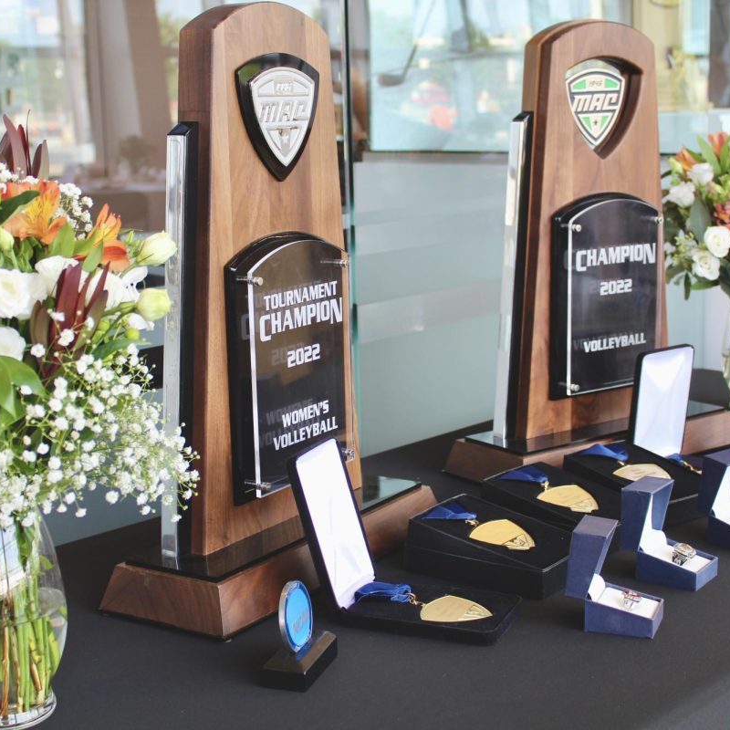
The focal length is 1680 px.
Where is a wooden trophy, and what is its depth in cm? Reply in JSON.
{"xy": [580, 254], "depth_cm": 181.9}
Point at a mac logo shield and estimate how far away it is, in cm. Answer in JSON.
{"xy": [278, 108], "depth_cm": 153.0}
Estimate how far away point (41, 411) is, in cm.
126.2
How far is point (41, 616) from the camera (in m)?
1.326
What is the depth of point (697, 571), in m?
1.517
